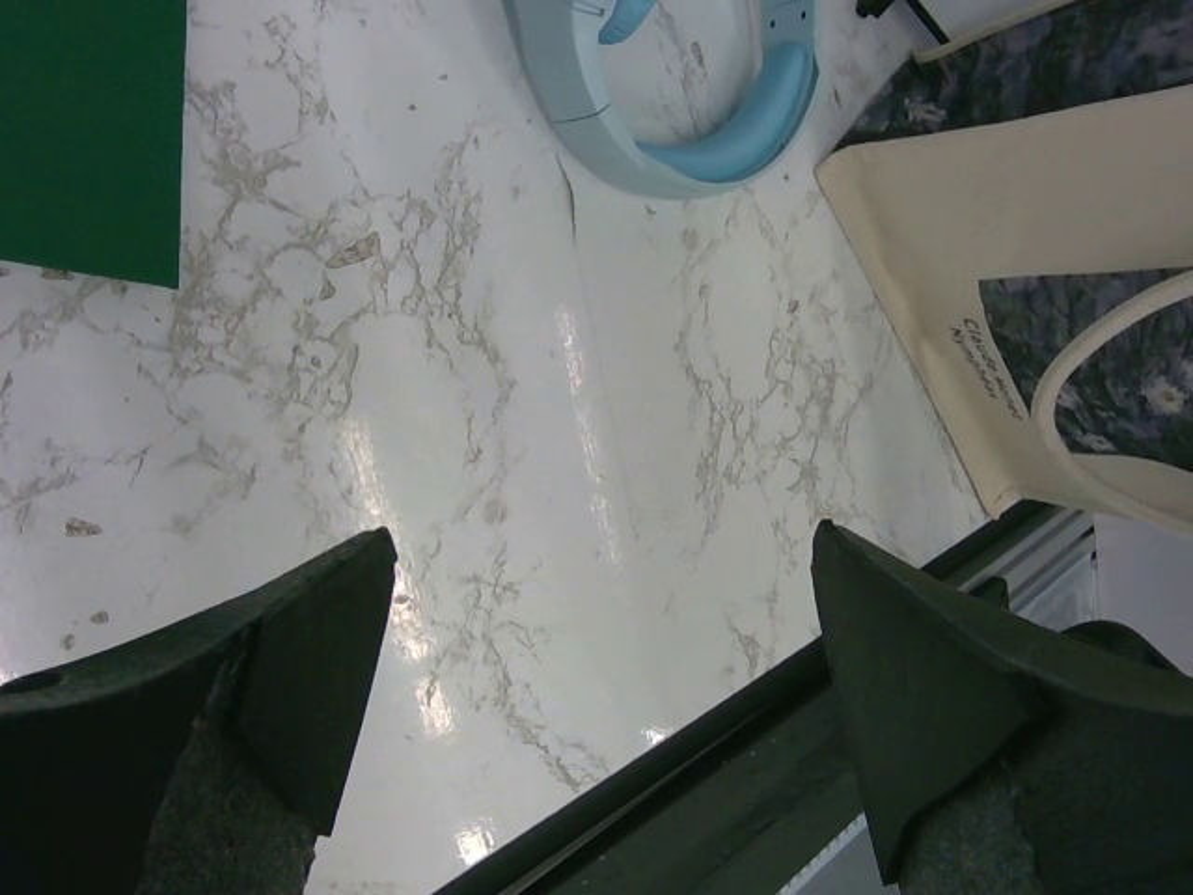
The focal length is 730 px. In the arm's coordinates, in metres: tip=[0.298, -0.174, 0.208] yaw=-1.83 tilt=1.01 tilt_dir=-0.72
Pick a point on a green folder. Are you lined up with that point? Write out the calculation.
Green folder: at (94, 75)
Spot straight below the gripper: (335, 489)
Gap right in the picture ≈ -0.083 m
Gap up in the picture ≈ 0.147 m
Picture right, in the arm's axes = (cos(yaw), sin(yaw)) = (cos(-1.83), sin(-1.83)) = (-0.256, -0.967)
Picture up, in the arm's axes = (-sin(yaw), cos(yaw)) = (0.967, -0.256)
Move = gap right × picture right + gap up × picture up = -0.083 × (-0.256, -0.967) + 0.147 × (0.967, -0.256) = (0.163, 0.043) m
New position = tip + move = (0.298, -0.174) + (0.163, 0.043) = (0.461, -0.131) m
Distance to move = √(0.163² + 0.043²) = 0.169 m
Lined up (within 0.02 m)? 0.169 ≥ 0.02, so no
